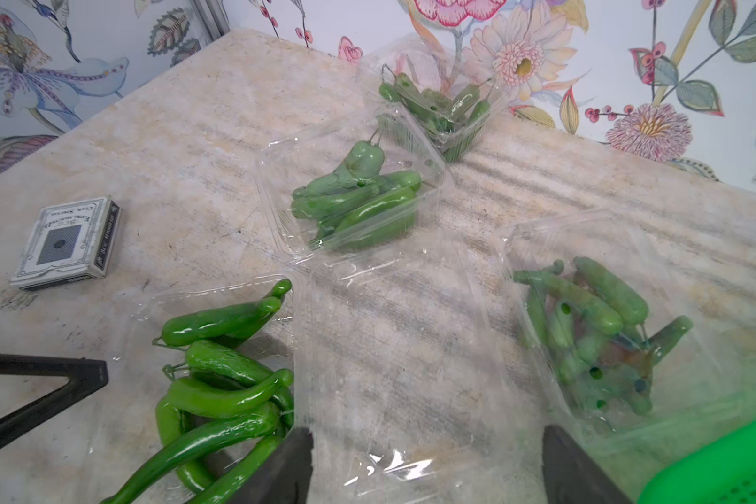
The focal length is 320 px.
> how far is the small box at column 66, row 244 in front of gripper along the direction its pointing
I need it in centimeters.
21.8 cm
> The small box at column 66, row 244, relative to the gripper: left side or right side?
left
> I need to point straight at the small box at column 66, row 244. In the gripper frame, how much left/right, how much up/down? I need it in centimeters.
35.1 cm to the left, 2.8 cm down
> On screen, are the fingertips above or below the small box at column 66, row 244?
below
